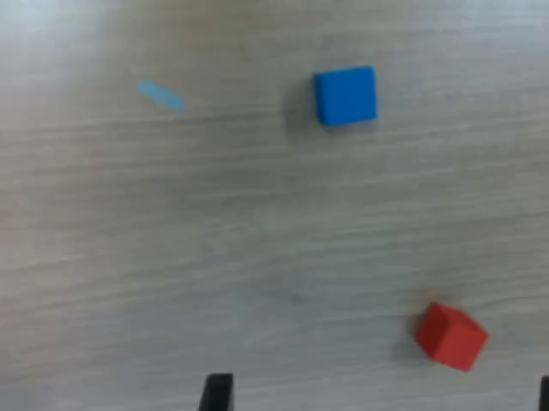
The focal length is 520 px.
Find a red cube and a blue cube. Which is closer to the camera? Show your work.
Red cube: pixel (449, 336), depth: about 28.9 cm
Blue cube: pixel (346, 92), depth: about 25.0 cm
Comparison: 25.0 < 28.9
Closer: blue cube
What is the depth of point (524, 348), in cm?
32.8
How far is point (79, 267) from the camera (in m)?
0.284
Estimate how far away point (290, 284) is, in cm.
30.0
